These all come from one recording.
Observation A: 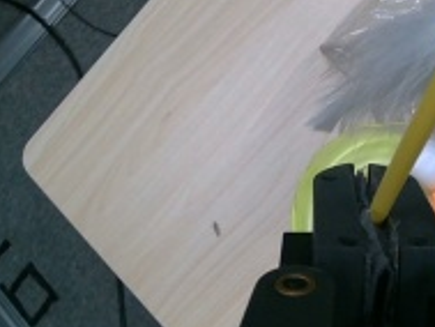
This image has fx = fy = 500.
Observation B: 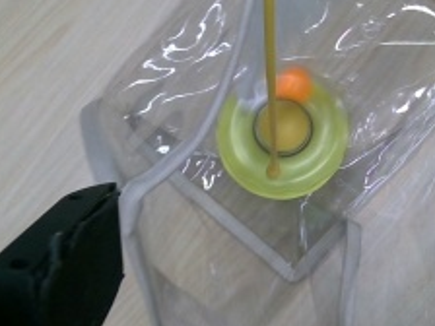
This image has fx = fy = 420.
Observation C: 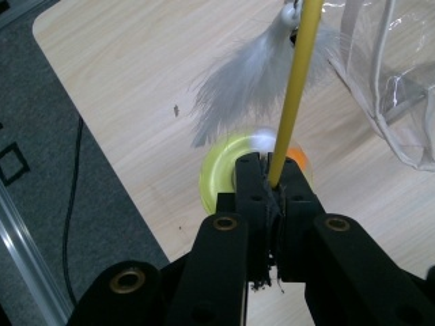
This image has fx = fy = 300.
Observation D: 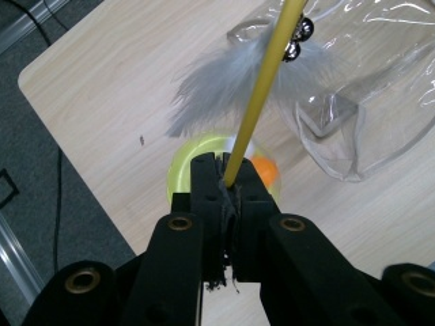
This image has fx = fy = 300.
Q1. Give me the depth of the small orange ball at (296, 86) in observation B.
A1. About 28.4 centimetres.

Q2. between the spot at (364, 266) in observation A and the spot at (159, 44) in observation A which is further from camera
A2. The spot at (159, 44) in observation A.

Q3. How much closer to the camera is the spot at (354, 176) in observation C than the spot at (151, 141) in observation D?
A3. 8.1 centimetres.

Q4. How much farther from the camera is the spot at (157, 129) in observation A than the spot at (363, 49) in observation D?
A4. 9.8 centimetres.

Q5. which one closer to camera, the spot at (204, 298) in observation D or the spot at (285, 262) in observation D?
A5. The spot at (285, 262) in observation D.

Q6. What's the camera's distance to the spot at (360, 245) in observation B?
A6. About 30.8 centimetres.

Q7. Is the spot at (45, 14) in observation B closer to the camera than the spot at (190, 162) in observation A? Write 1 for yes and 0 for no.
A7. 1

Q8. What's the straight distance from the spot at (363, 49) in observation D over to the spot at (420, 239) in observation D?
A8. About 27.4 centimetres.

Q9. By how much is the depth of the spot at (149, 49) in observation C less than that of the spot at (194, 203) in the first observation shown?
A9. 11.7 centimetres.

